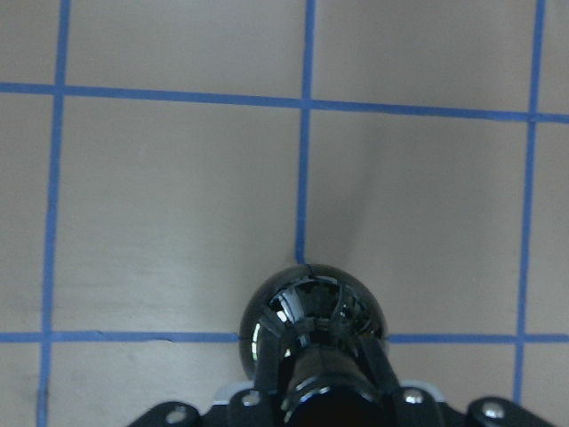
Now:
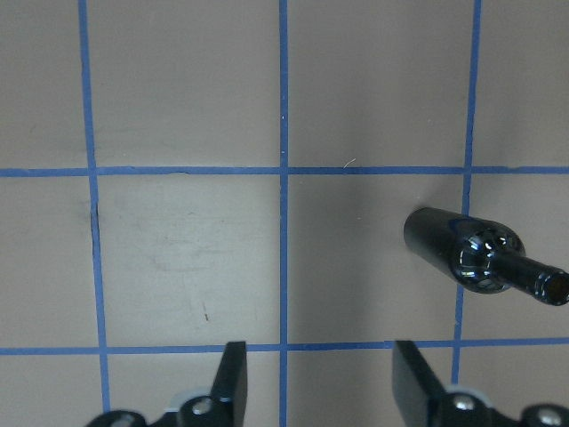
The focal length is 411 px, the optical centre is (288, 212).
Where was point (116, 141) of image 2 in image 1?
[80, 299]
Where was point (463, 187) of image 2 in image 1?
[515, 361]
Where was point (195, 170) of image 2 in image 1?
[180, 337]
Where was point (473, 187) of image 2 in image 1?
[527, 361]
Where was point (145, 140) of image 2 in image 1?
[118, 297]
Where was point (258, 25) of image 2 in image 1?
[268, 162]
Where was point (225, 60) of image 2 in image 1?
[226, 201]
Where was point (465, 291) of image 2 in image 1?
out of view
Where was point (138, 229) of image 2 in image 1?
[100, 412]
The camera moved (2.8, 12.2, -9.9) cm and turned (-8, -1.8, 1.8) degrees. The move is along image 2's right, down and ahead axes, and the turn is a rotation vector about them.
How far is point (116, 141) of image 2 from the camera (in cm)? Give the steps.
Match in image 1: (80, 299)
Lens distortion: small
With the camera's turn undone = (80, 299) rotated by (8, 1.8, -1.8) degrees = (102, 246)
Shift in y = 246 - 141 = 105 px
Pixels from centre = 246 - 212 = 34 px
Depth = (focal length * move down - pixels from centre * move ahead) / shift = (411 * 12.2 - 34 * (-9.9)) / 105 = (5014.2 - (-336.6)) / 105 = 5350.8 / 105 = 51.0 cm
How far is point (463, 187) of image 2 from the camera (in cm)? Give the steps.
Match in image 1: (515, 361)
Lens distortion: small
With the camera's turn undone = (515, 361) rotated by (8, 1.8, -1.8) degrees = (527, 294)
Shift in y = 294 - 187 = 107 px
Pixels from centre = 294 - 212 = 82 px
Depth = (focal length * move down - pixels from centre * move ahead) / shift = (411 * 12.2 - 82 * (-9.9)) / 107 = (5014.2 - (-811.8)) / 107 = 5826 / 107 = 54.4 cm
